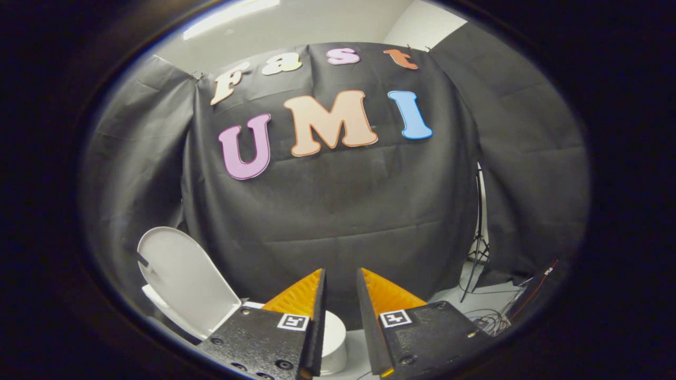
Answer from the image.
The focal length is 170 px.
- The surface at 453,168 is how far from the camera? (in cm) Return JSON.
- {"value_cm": 62.3}
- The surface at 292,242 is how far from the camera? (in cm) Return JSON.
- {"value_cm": 62.5}
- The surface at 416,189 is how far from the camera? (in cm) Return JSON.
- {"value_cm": 63.1}
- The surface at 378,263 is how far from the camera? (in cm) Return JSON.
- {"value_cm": 63.4}
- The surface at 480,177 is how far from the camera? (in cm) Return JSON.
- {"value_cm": 70.2}
